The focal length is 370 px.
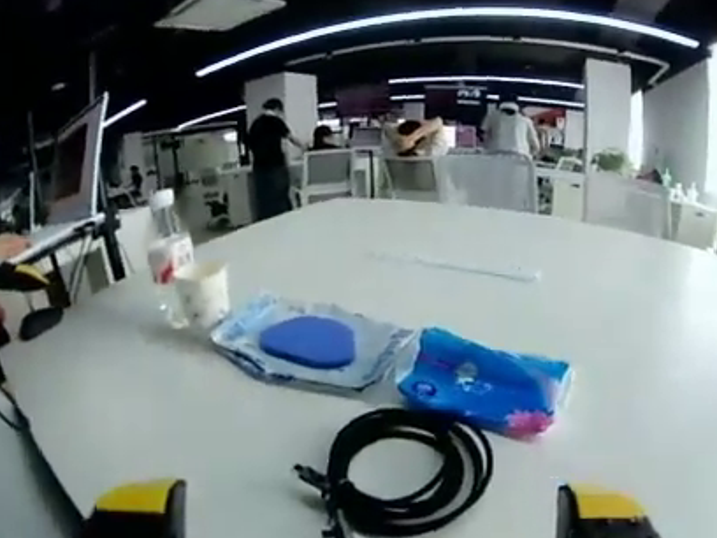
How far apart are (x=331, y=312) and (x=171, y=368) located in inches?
7.64

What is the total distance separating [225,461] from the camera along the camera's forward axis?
0.756 ft

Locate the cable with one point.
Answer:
(408, 466)

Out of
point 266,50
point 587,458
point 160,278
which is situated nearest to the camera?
point 587,458

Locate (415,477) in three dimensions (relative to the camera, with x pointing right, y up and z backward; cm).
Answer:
(3.8, -13.5, -21.2)

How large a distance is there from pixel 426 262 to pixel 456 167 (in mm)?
1120

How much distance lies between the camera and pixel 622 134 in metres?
4.09

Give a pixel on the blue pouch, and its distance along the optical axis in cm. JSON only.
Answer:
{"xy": [485, 378], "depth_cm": 28.7}

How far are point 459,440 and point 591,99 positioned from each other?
583.4 centimetres

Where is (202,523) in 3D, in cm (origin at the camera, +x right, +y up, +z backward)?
(-10.2, -15.6, -17.7)

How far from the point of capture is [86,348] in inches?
15.81

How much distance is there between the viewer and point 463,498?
19.0 centimetres

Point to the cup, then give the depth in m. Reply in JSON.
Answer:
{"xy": [202, 296], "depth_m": 0.380}

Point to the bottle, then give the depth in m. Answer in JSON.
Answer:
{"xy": [169, 255], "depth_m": 0.407}

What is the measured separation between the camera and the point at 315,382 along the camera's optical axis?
0.31 m

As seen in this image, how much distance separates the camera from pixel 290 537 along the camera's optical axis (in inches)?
6.76

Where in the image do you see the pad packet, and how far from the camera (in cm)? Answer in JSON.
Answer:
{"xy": [310, 341], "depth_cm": 36.7}

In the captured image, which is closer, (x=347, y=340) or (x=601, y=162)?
(x=347, y=340)

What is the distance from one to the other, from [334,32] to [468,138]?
9.220 feet

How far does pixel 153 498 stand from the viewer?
0.07 metres

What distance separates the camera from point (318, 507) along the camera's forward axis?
0.19m

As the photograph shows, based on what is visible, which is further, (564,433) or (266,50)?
(266,50)
